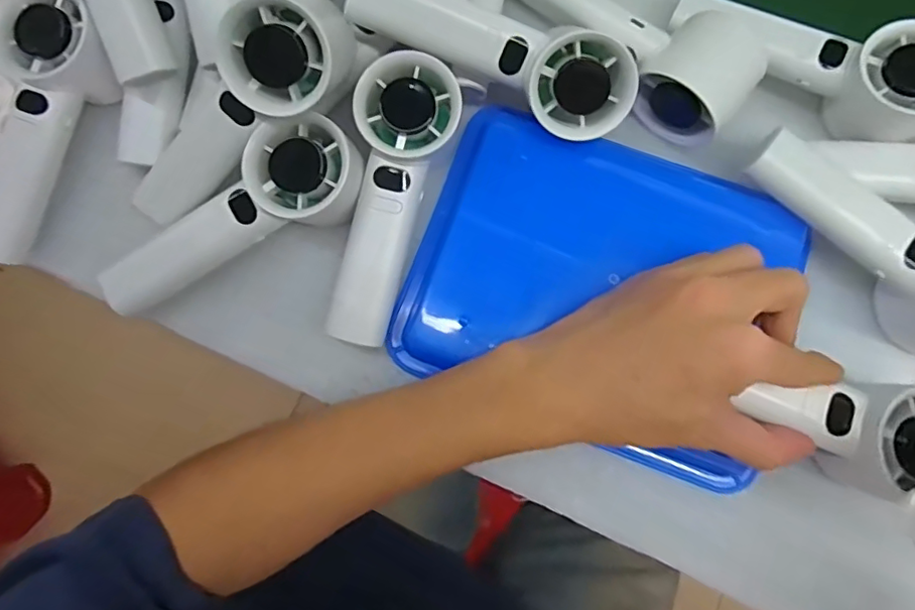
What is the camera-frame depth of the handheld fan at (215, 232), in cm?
31.8
